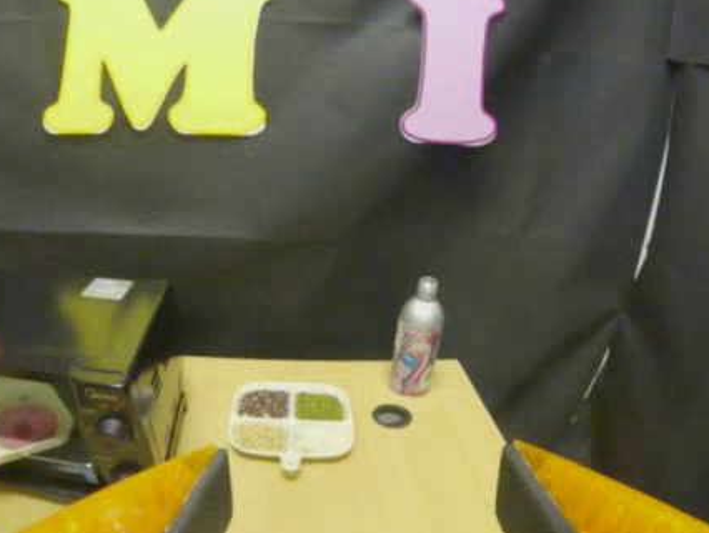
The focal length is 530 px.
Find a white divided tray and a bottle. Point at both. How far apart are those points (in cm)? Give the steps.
White divided tray: pixel (280, 435), depth ~ 61.8 cm
Bottle: pixel (421, 310), depth ~ 72.9 cm
Difference in the image plane ~ 24.8 cm
Depth difference = 72.9 - 61.8 = 11.1 cm
Straight-line distance = sqrt(difference in the image plane**2 + depth difference**2) = sqrt(24.8**2 + 11.1**2) = 27.2 cm
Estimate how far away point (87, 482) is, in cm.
46.6
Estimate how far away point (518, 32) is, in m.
0.804
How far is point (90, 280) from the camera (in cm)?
60.0
